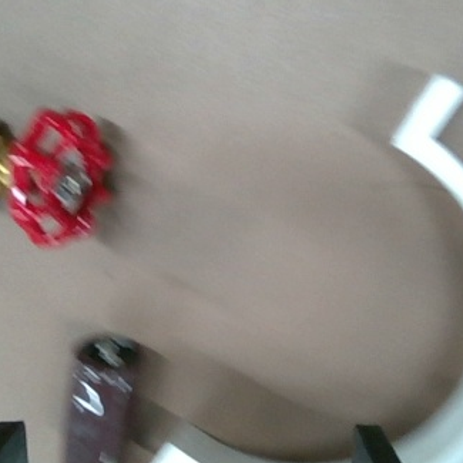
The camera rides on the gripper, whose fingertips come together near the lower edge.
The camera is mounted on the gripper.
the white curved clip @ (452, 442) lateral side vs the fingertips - Right
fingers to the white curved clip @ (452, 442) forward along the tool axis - 0.041 m
